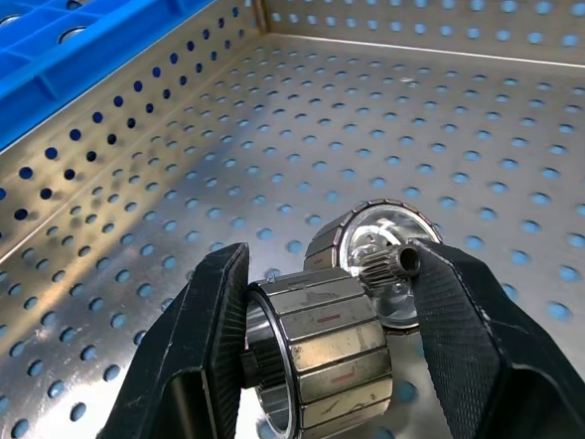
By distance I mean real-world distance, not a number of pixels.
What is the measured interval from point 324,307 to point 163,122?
0.777ft

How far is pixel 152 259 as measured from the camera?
212 millimetres

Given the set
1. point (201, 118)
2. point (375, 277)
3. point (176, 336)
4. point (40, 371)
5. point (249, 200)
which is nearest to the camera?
point (176, 336)

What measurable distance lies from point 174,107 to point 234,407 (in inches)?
10.11

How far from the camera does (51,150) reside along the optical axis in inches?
8.87

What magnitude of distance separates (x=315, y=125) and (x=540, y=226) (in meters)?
0.144

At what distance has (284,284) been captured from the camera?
10.0 cm

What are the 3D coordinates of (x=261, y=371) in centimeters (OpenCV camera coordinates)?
(-0.7, 3.6, 9.2)

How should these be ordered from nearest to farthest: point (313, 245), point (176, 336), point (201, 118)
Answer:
point (176, 336) → point (313, 245) → point (201, 118)

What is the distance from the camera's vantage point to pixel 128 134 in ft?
0.867

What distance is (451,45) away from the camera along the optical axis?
27.4 cm

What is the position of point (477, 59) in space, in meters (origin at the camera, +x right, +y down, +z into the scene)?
(0.126, -0.110, 0.269)

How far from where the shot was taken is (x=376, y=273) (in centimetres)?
10.7

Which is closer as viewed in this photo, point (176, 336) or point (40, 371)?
point (176, 336)

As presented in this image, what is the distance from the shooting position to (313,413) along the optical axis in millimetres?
89

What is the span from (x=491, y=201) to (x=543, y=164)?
0.038 m

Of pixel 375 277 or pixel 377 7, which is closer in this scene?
pixel 375 277

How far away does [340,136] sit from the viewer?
251mm

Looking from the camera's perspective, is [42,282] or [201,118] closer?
[42,282]

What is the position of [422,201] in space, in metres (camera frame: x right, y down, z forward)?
(0.067, -0.009, 0.204)

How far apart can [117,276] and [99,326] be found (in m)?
0.029

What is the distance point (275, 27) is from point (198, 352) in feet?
1.077

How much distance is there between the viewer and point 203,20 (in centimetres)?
27.6
